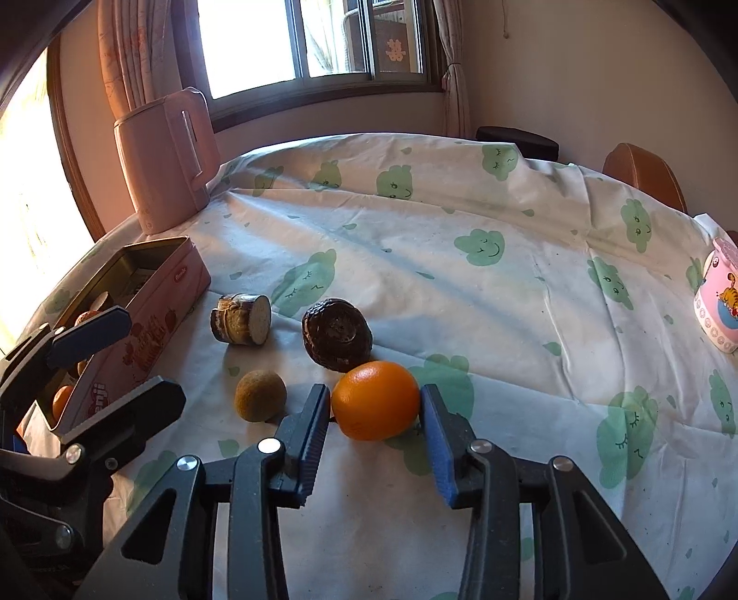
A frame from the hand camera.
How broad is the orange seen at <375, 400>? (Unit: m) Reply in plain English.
The orange seen at <375, 400> has a width of 0.036 meters.
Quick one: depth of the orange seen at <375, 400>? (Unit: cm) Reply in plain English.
From the lens, the orange seen at <375, 400> is about 10.7 centimeters away.
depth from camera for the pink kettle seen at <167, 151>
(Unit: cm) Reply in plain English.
The camera sees the pink kettle seen at <167, 151> at a depth of 28.0 centimeters.
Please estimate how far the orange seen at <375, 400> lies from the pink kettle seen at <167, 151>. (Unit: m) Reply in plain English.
Going straight from the orange seen at <375, 400> to the pink kettle seen at <167, 151> covers 0.446 meters.
